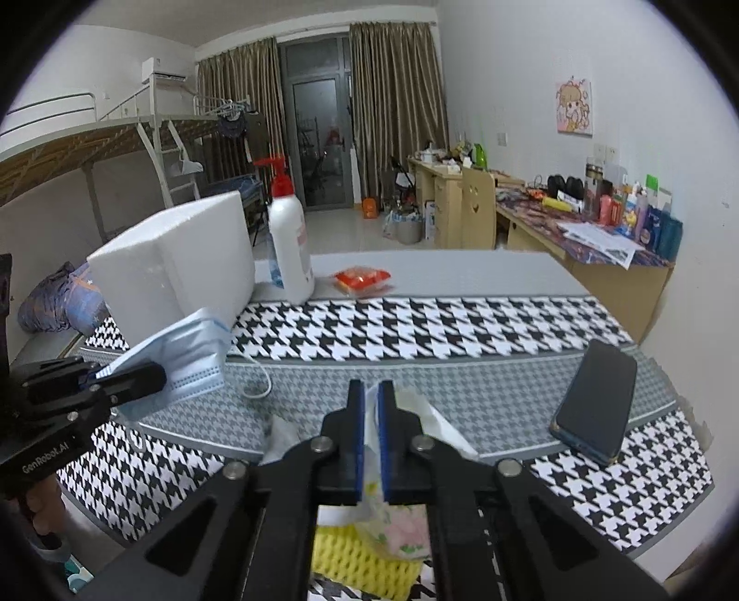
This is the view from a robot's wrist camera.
Who is nearer to the camera, the surface at <280, 333> or the surface at <413, 281>?
Answer:
the surface at <280, 333>
depth of the surface at <385, 336>
Give it in inches.
Answer:
approximately 13 inches
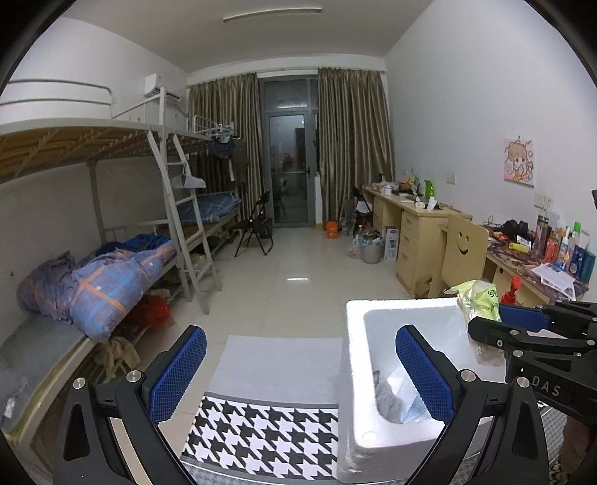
Who is nearer to the camera, the surface at <167, 202> or the surface at <408, 198>?
Answer:
the surface at <167, 202>
depth of the surface at <174, 84>
Give it in inches.
Answer:
approximately 97 inches
